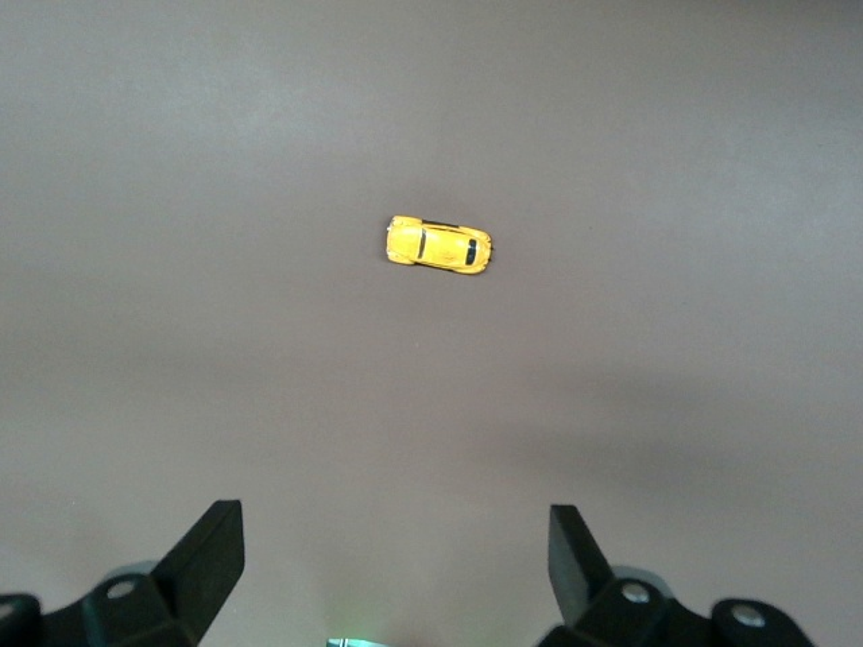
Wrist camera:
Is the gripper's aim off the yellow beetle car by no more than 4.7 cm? Nope.
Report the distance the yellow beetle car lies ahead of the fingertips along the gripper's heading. 36.7 cm.
